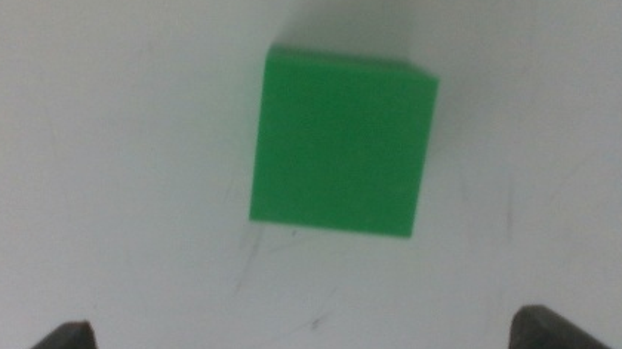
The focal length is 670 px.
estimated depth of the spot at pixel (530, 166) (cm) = 24.7
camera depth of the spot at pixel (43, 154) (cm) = 23.9
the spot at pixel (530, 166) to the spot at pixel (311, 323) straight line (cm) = 10.1
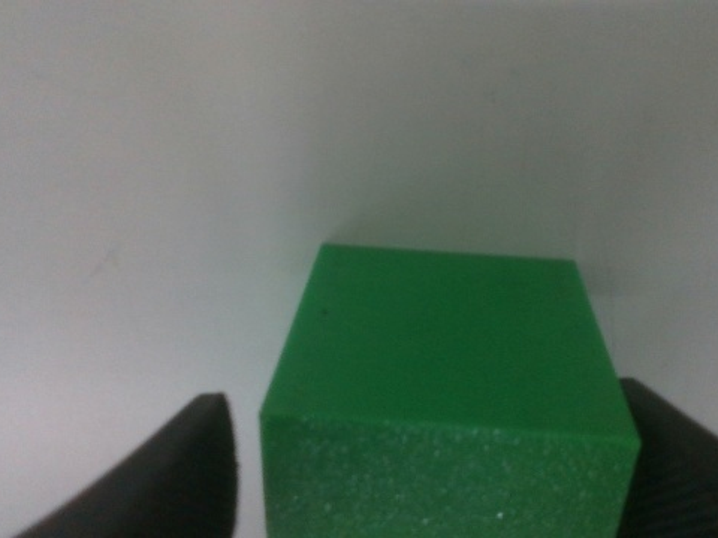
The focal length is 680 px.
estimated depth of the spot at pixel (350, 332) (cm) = 10.7
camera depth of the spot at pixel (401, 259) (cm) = 12.8
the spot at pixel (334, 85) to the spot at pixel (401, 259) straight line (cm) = 3.4
